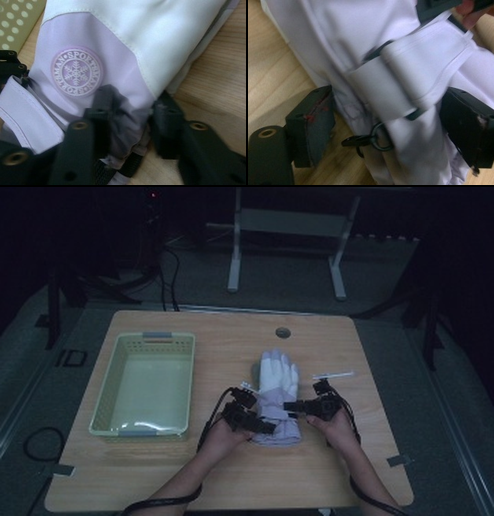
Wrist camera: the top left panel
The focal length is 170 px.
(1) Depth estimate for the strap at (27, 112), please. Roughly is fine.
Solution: 4 inches from the camera.
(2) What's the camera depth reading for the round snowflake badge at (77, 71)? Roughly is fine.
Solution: About 4 inches.
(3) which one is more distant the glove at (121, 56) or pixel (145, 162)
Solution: My answer is pixel (145, 162).
